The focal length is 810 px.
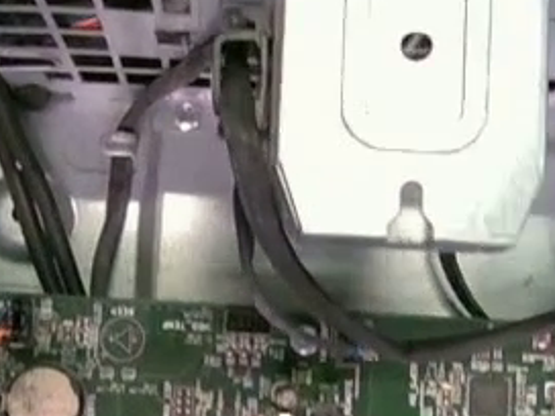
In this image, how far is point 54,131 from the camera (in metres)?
0.246

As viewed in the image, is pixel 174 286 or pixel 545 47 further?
pixel 174 286

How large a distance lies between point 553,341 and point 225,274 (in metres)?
0.094

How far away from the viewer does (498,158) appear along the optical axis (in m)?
0.153

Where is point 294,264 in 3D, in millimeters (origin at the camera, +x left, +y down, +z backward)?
(-3, 12, -167)

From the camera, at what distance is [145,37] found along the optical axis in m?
0.203

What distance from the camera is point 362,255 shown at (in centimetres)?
24.5

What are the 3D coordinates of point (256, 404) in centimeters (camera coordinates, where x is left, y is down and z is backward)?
(0.6, 5.4, -22.1)

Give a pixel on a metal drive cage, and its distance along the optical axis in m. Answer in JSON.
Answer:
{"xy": [413, 11], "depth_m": 0.156}

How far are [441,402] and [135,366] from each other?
8.5cm

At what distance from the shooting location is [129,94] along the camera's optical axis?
0.245 meters

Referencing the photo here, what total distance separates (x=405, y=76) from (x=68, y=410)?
0.124 metres

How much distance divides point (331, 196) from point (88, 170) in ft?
0.387

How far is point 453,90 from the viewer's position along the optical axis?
0.505ft

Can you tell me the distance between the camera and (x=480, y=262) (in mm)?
247

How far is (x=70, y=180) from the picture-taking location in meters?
0.244

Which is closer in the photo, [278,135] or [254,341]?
[278,135]

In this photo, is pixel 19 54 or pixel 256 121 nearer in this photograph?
pixel 256 121
